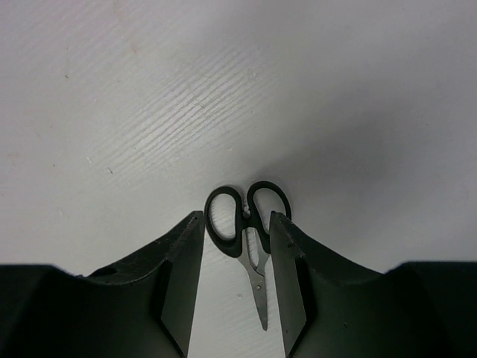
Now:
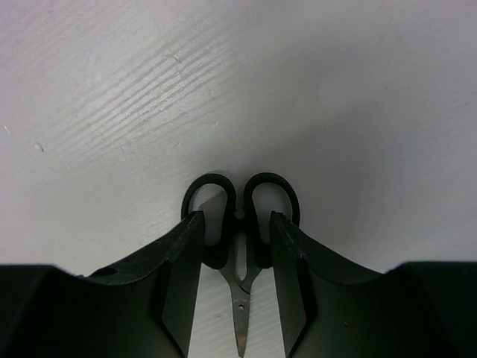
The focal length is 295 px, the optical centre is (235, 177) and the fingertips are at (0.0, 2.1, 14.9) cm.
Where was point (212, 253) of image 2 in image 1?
[230, 244]
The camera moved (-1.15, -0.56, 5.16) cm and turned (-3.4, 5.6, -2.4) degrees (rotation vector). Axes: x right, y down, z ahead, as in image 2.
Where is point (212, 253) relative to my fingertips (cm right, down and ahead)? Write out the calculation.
Same point in image 1: (230, 244)
Lens distortion: small
With the camera's turn undone = (230, 244) rotated by (3.4, -5.6, 2.4) degrees = (199, 225)
Shift in y = 225 - 253 = -28 px
Pixels from centre = 225 - 177 = 48 px
Depth = (focal length * move down - pixels from centre * move ahead) / shift = (295 * (-0.56) - 48 * 5.16) / (-28) = (-165.2 - 247.68) / (-28) = -412.88 / (-28) = 14.7 cm
Right of the camera = (x - centre x) * depth / focal length = (212 - 235) * 14.7 / 295 = -1.1 cm
Down from the camera = (y - centre y) * depth / focal length = (253 - 177) * 14.7 / 295 = 3.8 cm
Offset = (right, down, depth) - fingertips = (-1.1, 3.8, 14.7) - (0.0, 2.1, 14.9) = (-1.1, 1.7, -0.2) cm
Would closing now pinch that exact spot? maybe
